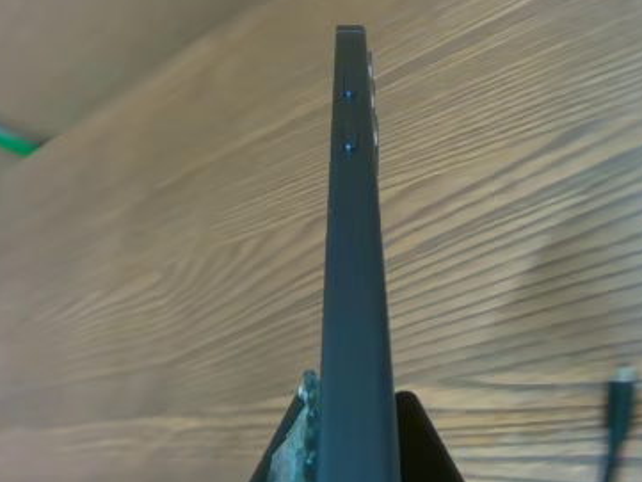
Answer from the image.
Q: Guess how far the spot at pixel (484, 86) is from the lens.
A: About 33.8 centimetres.
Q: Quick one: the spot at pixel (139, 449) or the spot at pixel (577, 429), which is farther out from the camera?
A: The spot at pixel (139, 449), it's more distant.
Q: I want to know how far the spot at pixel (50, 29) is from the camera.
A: Looks like 63.4 centimetres.
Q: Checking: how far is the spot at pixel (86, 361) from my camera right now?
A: Around 56.3 centimetres.
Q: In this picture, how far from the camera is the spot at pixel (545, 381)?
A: Depth: 26.4 centimetres.
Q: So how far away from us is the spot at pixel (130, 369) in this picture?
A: 50.7 centimetres or so.
